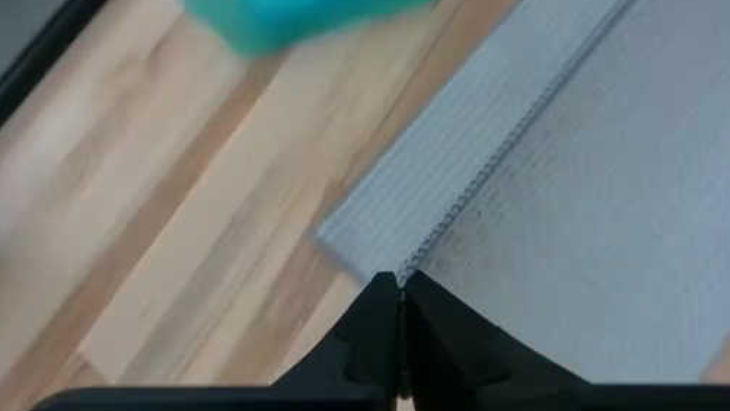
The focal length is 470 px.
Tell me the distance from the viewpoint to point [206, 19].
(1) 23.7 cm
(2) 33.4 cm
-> (2)
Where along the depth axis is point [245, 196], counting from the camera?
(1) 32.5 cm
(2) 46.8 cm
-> (1)
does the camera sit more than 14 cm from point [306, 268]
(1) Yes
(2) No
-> (1)
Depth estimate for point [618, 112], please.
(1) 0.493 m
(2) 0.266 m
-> (2)
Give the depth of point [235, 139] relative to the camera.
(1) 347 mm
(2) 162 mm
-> (1)
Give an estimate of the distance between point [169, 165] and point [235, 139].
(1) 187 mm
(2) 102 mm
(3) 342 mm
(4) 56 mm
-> (4)
